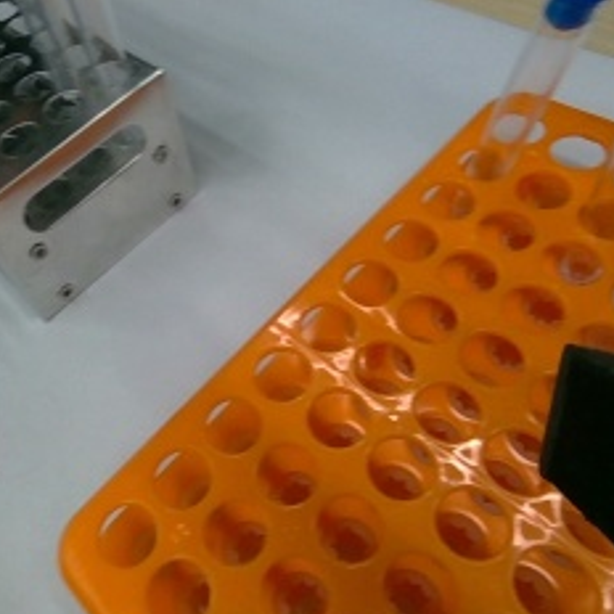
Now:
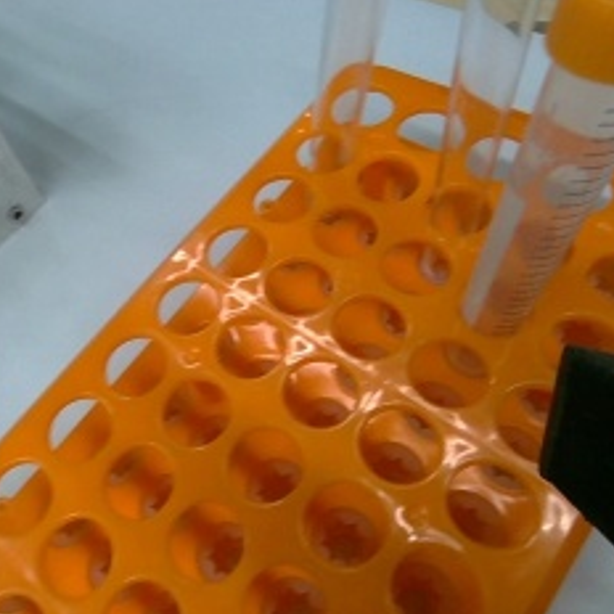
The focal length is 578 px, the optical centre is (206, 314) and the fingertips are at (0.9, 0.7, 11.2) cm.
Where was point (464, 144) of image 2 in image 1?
out of view
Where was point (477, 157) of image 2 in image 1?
out of view
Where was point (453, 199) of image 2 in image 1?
[605, 210]
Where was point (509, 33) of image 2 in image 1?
out of view
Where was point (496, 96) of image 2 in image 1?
out of view
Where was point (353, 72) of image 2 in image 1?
[526, 101]
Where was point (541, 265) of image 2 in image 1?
out of view
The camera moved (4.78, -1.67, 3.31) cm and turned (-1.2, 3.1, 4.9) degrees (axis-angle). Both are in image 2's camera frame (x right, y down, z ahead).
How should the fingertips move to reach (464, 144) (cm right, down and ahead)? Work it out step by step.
In image 1: out of view, so can't triangulate
Depth by eye ≈ 14.8 cm
Right of the camera = (x - centre x) · depth / focal length = (464 - 206) · 14.8 / 578 = 6.6 cm
Down from the camera = (y - centre y) · depth / focal length = (144 - 314) · 14.8 / 578 = -4.4 cm
Offset = (right, down, depth) - fingertips = (6.6, -4.4, 14.8) - (0.9, 0.7, 11.2) = (5.7, -5.1, 3.6) cm
Between the fingers? no
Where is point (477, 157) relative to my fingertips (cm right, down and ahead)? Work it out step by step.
In image 1: out of view, so can't triangulate
Depth by eye ≈ 15.0 cm
Right of the camera = (x - centre x) · depth / focal length = (477 - 206) · 15.0 / 578 = 7.0 cm
Down from the camera = (y - centre y) · depth / focal length = (157 - 314) · 15.0 / 578 = -4.1 cm
Offset = (right, down, depth) - fingertips = (7.0, -4.1, 15.0) - (0.9, 0.7, 11.2) = (6.1, -4.8, 3.8) cm
Between the fingers? no
